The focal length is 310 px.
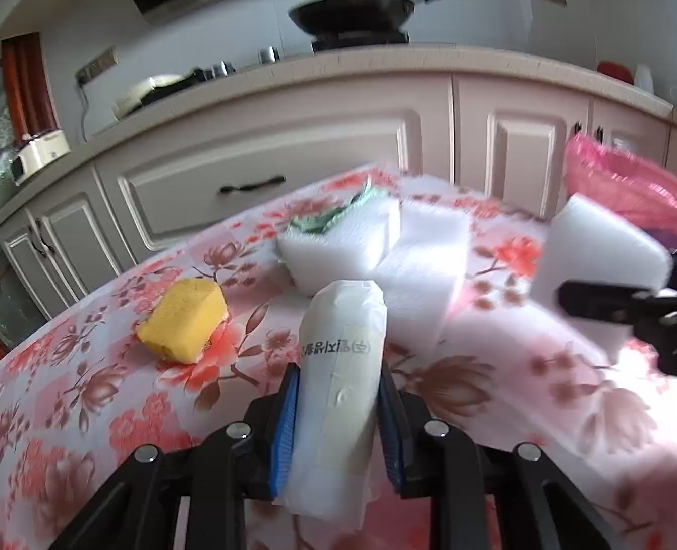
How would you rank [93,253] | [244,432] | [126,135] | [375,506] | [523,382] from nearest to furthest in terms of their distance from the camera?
[244,432] → [375,506] → [523,382] → [126,135] → [93,253]

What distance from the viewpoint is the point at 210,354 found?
205mm

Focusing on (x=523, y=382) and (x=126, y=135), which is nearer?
(x=523, y=382)

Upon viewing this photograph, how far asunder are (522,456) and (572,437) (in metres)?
0.105

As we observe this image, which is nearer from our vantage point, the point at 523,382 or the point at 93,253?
the point at 523,382

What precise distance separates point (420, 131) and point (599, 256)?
426mm

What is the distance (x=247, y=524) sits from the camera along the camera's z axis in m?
0.109

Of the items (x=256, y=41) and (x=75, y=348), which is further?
(x=256, y=41)

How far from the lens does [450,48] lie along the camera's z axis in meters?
0.352

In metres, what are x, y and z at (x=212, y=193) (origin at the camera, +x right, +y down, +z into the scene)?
(-0.242, -0.161, 0.551)

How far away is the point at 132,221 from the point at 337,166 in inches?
18.61

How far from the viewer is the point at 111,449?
0.142 meters

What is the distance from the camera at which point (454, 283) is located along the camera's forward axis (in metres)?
0.195

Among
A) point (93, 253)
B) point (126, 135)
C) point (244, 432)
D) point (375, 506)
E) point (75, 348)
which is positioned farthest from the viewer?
point (93, 253)

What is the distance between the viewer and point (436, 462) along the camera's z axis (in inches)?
2.60

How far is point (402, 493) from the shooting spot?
6.2 cm

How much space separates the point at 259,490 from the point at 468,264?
0.234 meters

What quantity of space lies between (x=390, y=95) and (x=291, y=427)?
0.489 metres

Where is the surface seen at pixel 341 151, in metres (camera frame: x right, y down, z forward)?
(0.005, -0.209, 0.498)

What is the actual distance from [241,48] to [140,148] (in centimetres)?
60.3

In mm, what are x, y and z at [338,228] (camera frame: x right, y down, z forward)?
(0, -33, 216)

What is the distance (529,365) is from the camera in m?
0.159

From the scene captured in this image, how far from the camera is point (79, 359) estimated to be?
0.216 metres
